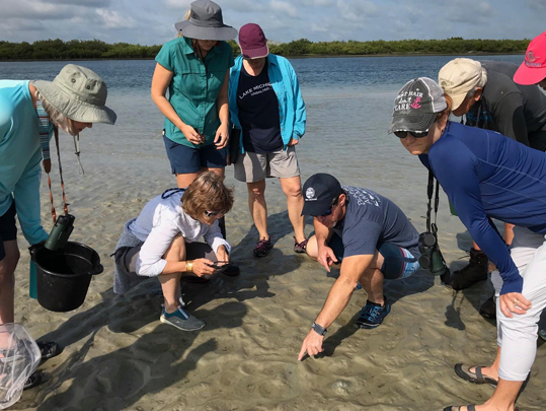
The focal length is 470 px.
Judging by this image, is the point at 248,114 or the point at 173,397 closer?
the point at 173,397

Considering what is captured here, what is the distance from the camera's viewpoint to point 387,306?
3.87m

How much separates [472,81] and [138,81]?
32.1 meters

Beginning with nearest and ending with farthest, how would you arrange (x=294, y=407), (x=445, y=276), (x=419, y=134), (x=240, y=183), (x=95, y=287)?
(x=419, y=134)
(x=294, y=407)
(x=445, y=276)
(x=95, y=287)
(x=240, y=183)

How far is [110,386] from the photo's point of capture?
316 centimetres

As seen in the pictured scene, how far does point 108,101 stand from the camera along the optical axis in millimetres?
20200

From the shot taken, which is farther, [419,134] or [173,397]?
[173,397]

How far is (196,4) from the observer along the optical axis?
157 inches

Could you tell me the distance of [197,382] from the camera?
317 centimetres

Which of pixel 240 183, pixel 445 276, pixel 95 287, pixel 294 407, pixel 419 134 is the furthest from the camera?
pixel 240 183

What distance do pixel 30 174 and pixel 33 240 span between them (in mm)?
498

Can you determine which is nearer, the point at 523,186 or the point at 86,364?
the point at 523,186

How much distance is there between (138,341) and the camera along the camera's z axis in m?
3.63

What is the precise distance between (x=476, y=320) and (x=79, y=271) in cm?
312

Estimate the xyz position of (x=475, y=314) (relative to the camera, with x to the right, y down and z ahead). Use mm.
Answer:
(1670, 893, 3825)

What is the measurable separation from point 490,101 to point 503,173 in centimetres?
130

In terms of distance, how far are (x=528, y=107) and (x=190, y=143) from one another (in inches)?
111

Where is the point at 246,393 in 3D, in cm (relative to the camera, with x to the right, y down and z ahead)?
(-17, 120, 305)

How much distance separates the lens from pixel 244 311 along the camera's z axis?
4.02m

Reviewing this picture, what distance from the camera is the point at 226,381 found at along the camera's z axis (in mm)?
3165

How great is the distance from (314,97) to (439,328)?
59.0 feet

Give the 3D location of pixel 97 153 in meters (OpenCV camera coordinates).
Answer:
(-3.69, -1.09, 10.00)

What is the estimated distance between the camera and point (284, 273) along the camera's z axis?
4.69m
